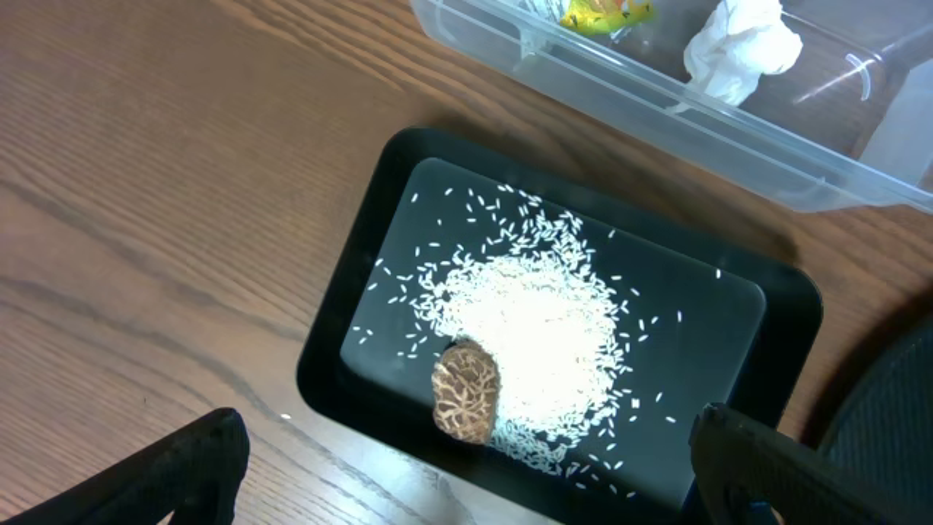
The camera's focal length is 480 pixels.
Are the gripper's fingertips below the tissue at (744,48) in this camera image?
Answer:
Yes.
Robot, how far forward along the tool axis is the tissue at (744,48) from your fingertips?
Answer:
Approximately 23.3 centimetres.
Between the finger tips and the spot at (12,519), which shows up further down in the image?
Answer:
In the image, the spot at (12,519) appears further down.
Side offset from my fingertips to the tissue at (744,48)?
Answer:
Roughly 16.2 centimetres right for the tissue at (744,48).
